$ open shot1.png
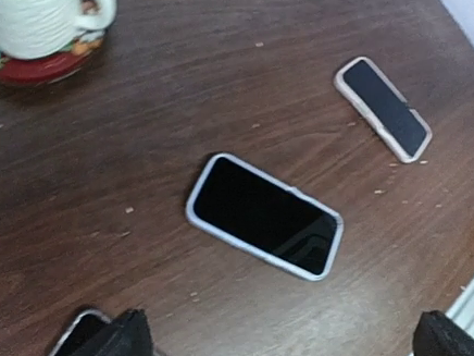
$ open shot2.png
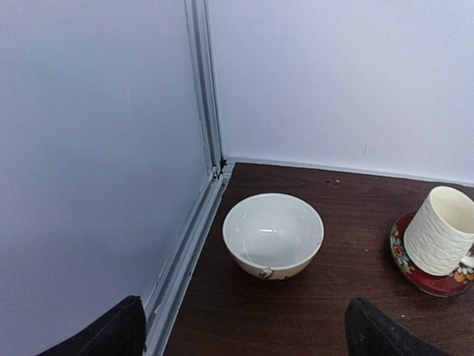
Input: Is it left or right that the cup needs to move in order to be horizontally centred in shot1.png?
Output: right
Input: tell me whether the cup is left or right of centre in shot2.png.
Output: right
